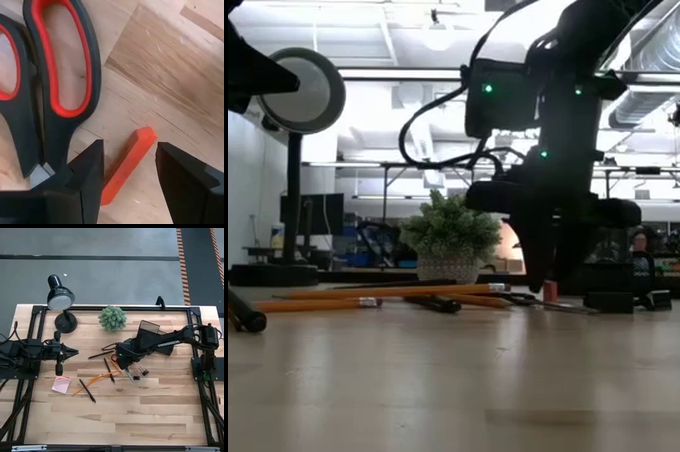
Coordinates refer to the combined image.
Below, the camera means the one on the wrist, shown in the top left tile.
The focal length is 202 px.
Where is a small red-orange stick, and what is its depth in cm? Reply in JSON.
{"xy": [127, 162], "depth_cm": 11.3}
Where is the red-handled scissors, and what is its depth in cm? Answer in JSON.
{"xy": [35, 81], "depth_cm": 10.9}
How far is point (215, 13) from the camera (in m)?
0.10
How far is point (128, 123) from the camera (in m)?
0.11
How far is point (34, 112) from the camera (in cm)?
11.0
